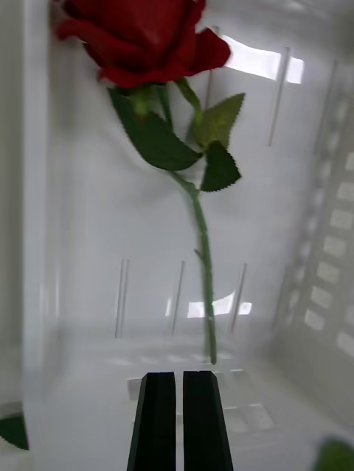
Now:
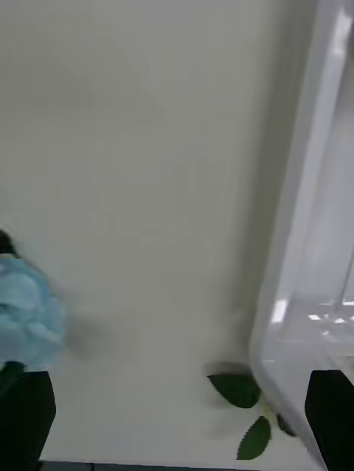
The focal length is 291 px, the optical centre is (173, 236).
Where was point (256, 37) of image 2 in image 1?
out of view
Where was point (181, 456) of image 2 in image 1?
out of view
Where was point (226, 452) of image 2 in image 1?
out of view
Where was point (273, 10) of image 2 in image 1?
out of view
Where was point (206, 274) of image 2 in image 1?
out of view
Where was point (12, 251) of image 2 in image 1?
out of view
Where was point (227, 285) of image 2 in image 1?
out of view
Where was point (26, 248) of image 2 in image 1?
out of view
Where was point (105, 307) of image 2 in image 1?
out of view
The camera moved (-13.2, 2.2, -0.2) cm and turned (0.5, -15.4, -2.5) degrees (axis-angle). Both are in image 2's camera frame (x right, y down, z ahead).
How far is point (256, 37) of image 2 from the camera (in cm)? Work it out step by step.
Match in image 1: out of view, so can't triangulate
Depth by eye ≈ 20.7 cm
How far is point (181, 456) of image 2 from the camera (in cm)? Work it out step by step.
Match in image 1: out of view, so can't triangulate
Depth by eye ≈ 31.6 cm
